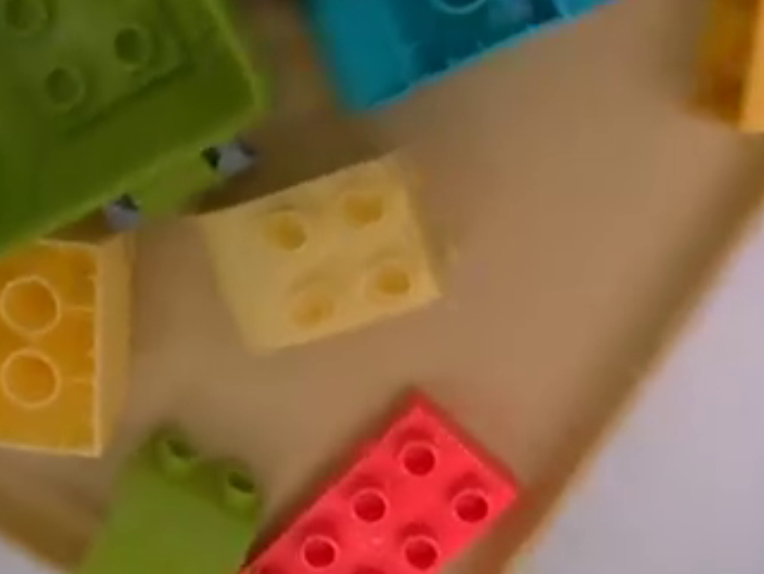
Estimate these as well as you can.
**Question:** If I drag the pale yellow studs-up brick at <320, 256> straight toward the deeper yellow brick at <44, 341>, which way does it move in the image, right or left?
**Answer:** Left

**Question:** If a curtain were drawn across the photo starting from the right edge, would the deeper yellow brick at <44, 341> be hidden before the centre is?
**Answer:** No

